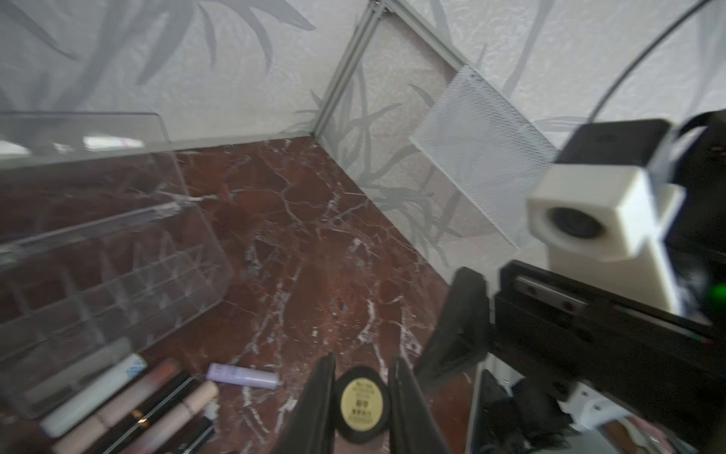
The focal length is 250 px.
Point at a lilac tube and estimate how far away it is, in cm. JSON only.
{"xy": [223, 372], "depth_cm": 29.7}
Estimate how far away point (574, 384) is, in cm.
14.6
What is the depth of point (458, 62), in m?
0.586
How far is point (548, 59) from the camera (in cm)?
52.8
